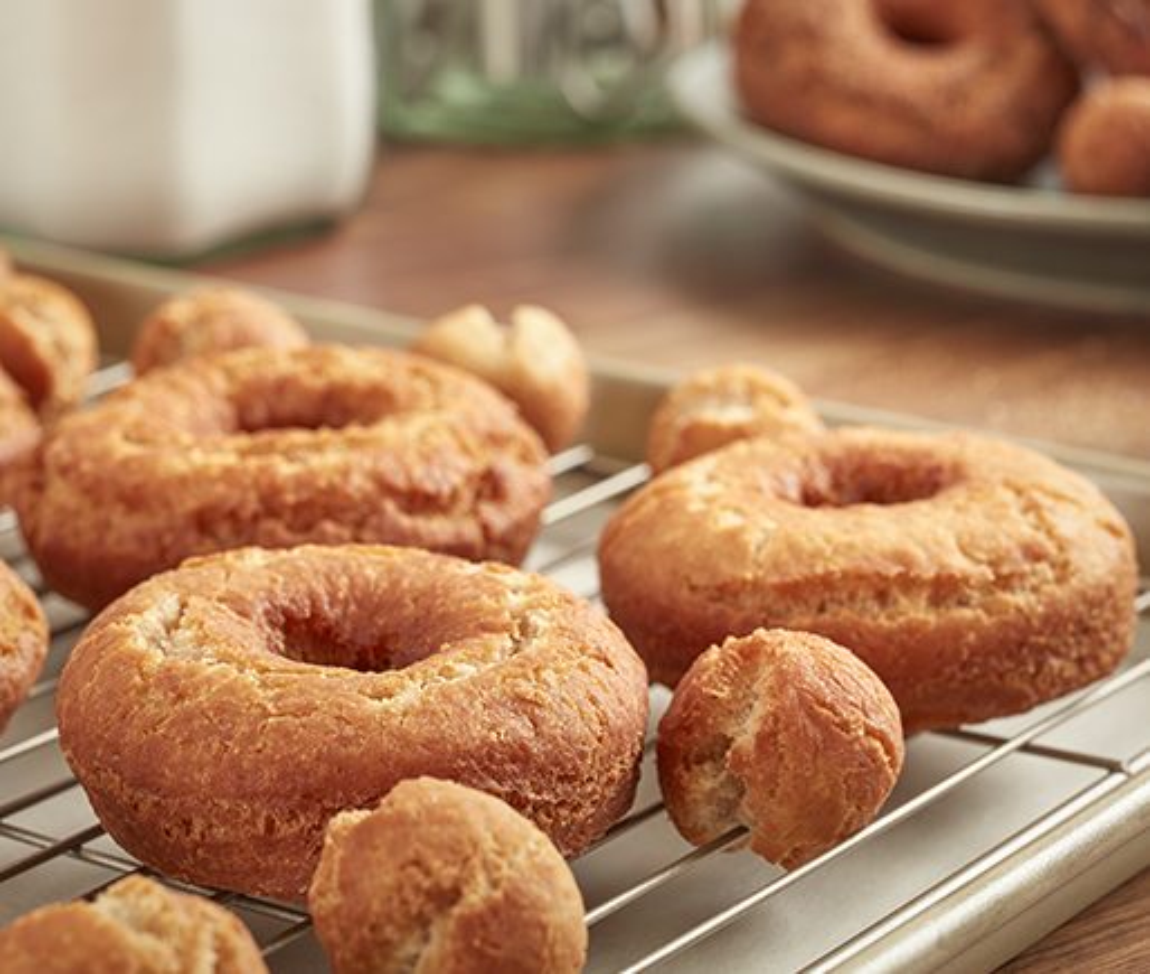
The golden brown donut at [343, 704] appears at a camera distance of 22.1 in.
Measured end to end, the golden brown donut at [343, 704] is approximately 3.3 in.
